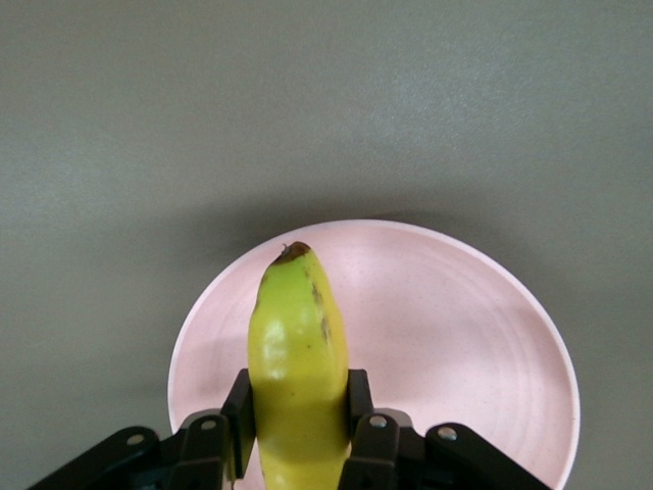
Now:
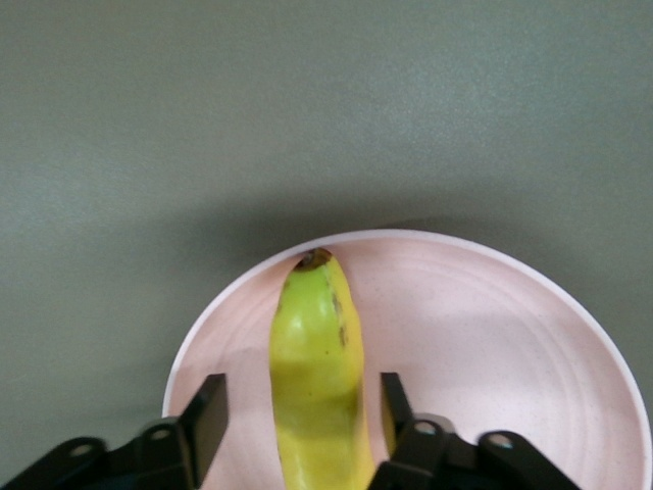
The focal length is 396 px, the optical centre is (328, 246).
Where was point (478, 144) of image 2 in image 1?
[450, 148]
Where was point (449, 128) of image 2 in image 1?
[426, 133]
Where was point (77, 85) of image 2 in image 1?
[100, 82]
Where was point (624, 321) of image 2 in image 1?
[571, 304]
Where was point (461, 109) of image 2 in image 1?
[437, 117]
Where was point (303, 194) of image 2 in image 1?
[298, 186]
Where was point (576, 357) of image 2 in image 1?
[528, 333]
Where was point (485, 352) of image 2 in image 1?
[451, 328]
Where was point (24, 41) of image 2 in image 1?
[55, 41]
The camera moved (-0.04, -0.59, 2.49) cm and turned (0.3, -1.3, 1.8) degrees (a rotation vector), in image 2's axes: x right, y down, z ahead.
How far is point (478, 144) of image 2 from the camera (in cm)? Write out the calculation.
In image 1: (450, 148)
Lens distortion: small
Without the rotation = (450, 148) rotated by (-0.3, 1.3, -1.8) degrees = (457, 146)
Shift in x = 457 − 478 = -21 px
Pixels from centre = 457 − 328 = 129 px
Depth = (focal length × move right − pixels from centre × move ahead) / shift = (396 × (-0.04) − 129 × 2.49) / (-21) = (-15.84 − 321.21) / (-21) = -337.05 / (-21) = 16.1 cm
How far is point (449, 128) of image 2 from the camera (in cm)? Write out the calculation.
In image 1: (426, 133)
Lens distortion: small
Without the rotation = (426, 133) rotated by (-0.3, 1.3, -1.8) degrees = (432, 131)
Shift in x = 432 − 449 = -17 px
Pixels from centre = 432 − 328 = 104 px
Depth = (focal length × move right − pixels from centre × move ahead) / shift = (396 × (-0.04) − 104 × 2.49) / (-17) = (-15.84 − 258.96) / (-17) = -274.8 / (-17) = 16.2 cm
